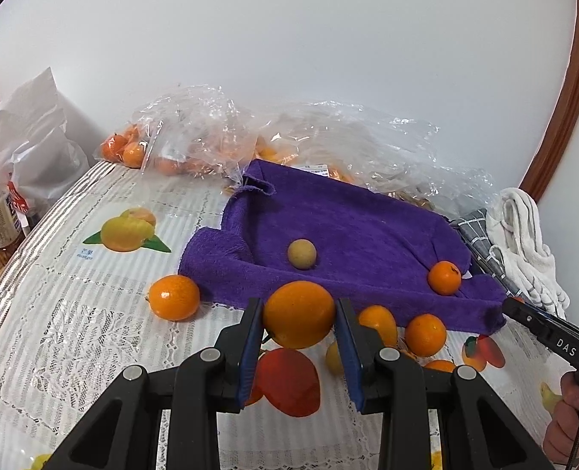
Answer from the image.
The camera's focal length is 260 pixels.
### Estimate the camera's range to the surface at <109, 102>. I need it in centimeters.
35.4

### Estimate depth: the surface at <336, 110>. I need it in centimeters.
39.1

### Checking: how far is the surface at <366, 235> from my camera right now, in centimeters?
33.0

